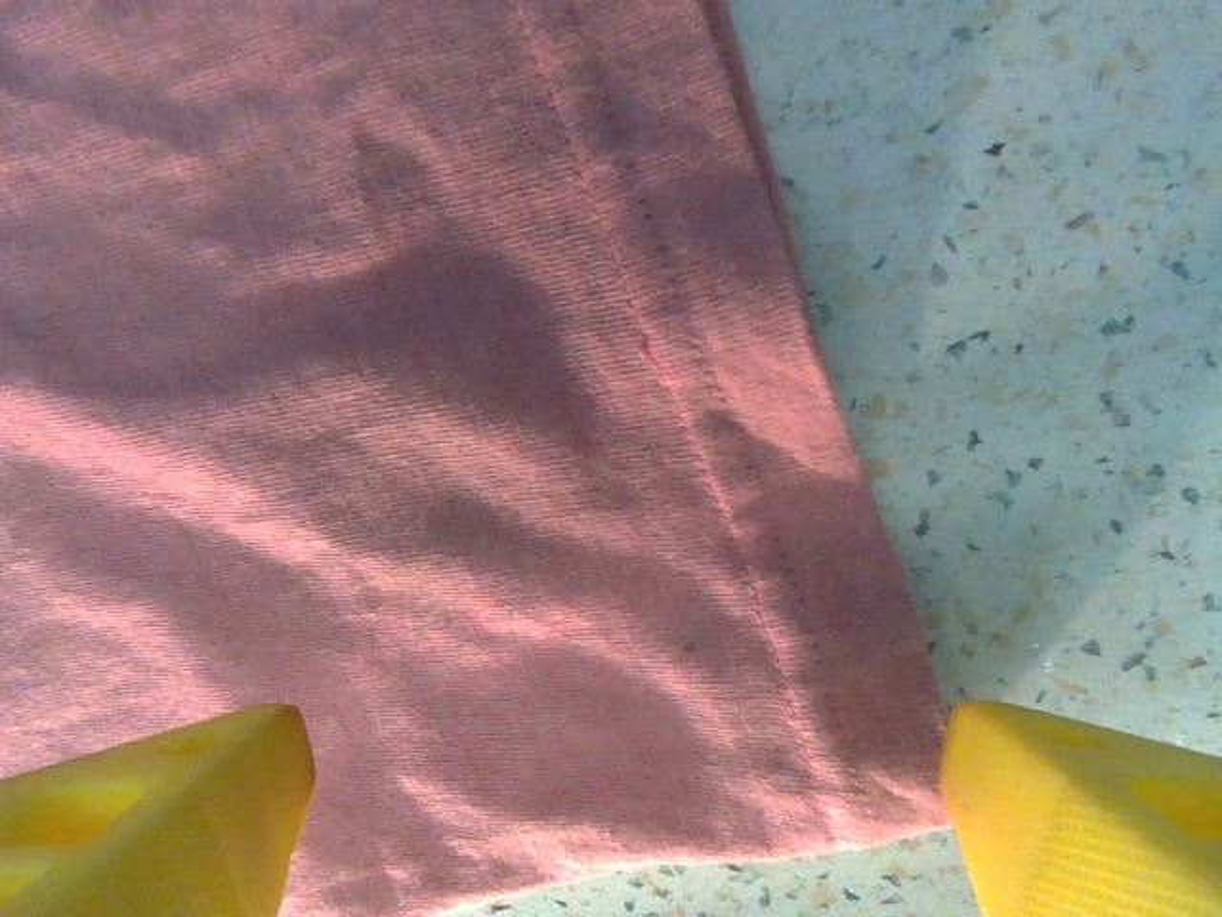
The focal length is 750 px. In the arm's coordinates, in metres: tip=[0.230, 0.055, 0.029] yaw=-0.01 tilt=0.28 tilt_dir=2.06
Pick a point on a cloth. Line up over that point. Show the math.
Cloth: at (422, 428)
Where the gripper would land: (642, 669)
Error right in the image ≈ -0.031 m
Error up in the image ≈ 0.037 m
Image right, in the arm's axes = (cos(yaw), sin(yaw)) = (cos(-0.01), sin(-0.01)) = (1.000, -0.010)
Image up, in the arm's axes = (-sin(yaw), cos(yaw)) = (0.010, 1.000)
Move = error right × image right + error up × image up = -0.031 × (1.000, -0.010) + 0.037 × (0.010, 1.000) = (-0.031, 0.037) m
New position = tip + move = (0.230, 0.055) + (-0.031, 0.037) = (0.199, 0.092) m
Distance to move = √((-0.031)² + 0.037²) = 0.048 m
Lined up already (within 0.02 m)? 0.048 ≥ 0.02, so no
